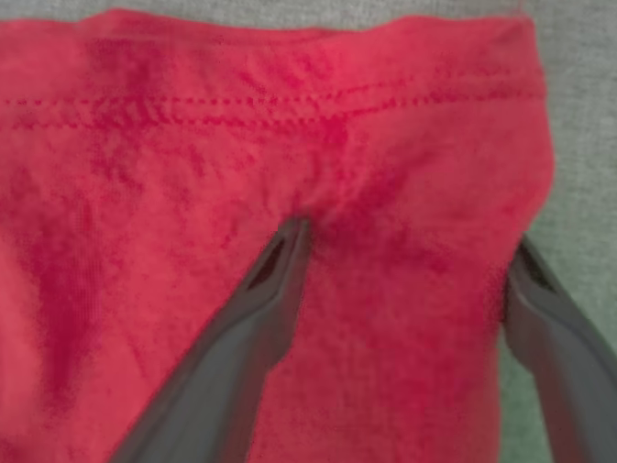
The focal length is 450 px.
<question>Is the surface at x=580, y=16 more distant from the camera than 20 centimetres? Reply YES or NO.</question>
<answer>NO.</answer>
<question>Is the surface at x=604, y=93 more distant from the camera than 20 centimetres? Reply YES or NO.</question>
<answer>NO.</answer>
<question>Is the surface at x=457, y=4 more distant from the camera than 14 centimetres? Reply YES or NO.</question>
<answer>NO.</answer>
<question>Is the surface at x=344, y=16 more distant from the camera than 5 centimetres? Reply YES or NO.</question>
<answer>YES.</answer>
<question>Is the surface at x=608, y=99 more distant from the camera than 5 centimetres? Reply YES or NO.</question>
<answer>YES.</answer>
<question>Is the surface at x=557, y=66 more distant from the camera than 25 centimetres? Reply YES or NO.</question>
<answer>NO.</answer>
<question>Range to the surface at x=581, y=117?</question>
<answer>10.1 centimetres.</answer>
